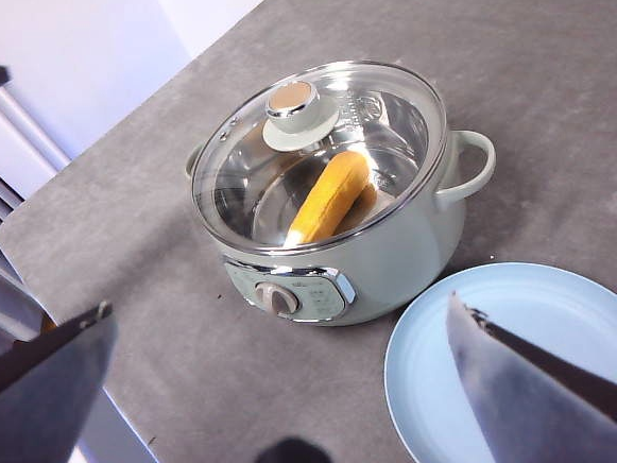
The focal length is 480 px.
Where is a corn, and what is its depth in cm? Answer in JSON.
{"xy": [344, 177], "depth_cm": 46.2}
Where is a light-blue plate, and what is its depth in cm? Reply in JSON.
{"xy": [551, 307], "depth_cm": 39.8}
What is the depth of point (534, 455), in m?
0.05
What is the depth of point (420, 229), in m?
0.38
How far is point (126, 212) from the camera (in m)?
0.70
